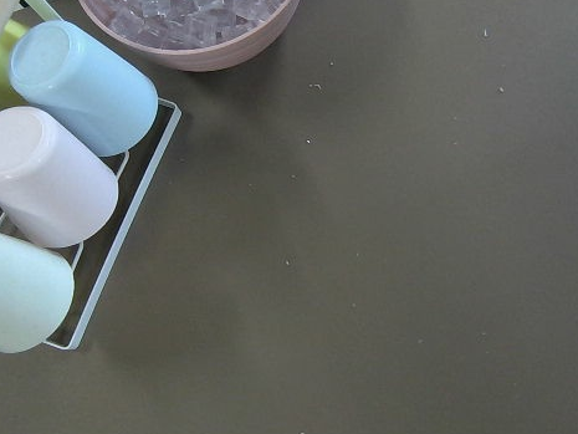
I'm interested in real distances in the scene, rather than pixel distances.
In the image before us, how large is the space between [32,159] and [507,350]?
37.1cm

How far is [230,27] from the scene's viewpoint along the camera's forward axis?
49.0 centimetres

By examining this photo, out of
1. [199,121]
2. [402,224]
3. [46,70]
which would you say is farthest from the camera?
[199,121]

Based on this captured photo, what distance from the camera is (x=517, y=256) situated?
0.471 m

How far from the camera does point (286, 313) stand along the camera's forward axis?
483mm

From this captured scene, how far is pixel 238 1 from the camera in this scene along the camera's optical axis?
49.3 centimetres

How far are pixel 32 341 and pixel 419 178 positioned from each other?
32.1 cm

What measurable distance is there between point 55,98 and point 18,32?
0.283ft

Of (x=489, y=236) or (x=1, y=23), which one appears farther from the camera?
(x=489, y=236)

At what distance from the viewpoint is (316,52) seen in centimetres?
53.6

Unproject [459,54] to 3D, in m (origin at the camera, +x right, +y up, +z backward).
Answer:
(0.157, 0.150, -0.519)

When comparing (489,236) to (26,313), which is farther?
(489,236)

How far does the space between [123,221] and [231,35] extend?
0.608ft

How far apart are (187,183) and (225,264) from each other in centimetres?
8.2

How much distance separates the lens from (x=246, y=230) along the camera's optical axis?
504 mm

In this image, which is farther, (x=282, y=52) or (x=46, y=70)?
(x=282, y=52)

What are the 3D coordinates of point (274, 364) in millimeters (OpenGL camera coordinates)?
(-12, -119, -475)

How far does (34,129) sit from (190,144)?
0.175 m

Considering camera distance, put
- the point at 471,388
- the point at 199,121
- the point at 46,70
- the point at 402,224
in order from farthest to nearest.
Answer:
the point at 199,121, the point at 402,224, the point at 471,388, the point at 46,70

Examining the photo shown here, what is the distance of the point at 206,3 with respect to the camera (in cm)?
49.3

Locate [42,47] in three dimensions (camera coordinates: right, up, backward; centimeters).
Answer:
(-15.8, 10.9, -37.9)

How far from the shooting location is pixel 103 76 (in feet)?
1.289

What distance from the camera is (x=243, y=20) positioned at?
0.489 meters
